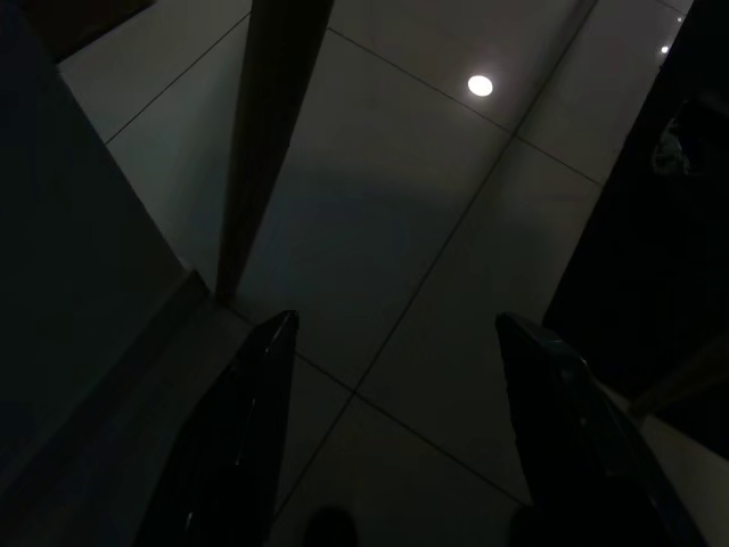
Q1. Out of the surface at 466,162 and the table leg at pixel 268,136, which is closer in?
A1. table leg at pixel 268,136

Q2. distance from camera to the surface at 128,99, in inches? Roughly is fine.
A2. 35

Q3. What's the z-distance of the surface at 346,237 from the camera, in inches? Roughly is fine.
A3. 33

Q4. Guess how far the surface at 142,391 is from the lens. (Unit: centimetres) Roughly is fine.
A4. 70

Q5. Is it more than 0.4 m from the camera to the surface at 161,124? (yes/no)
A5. yes

